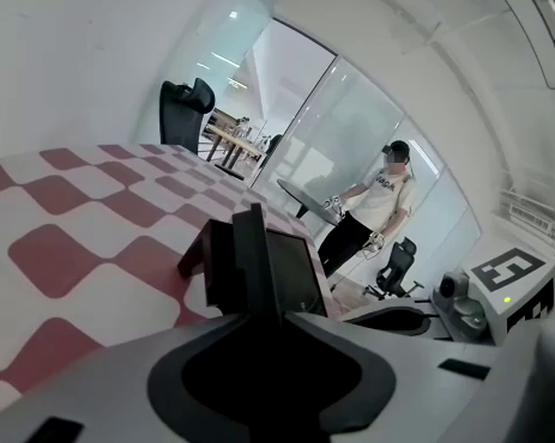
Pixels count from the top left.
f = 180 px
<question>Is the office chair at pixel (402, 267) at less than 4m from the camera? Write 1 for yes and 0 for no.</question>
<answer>1</answer>
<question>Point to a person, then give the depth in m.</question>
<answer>(379, 201), 1.64m</answer>
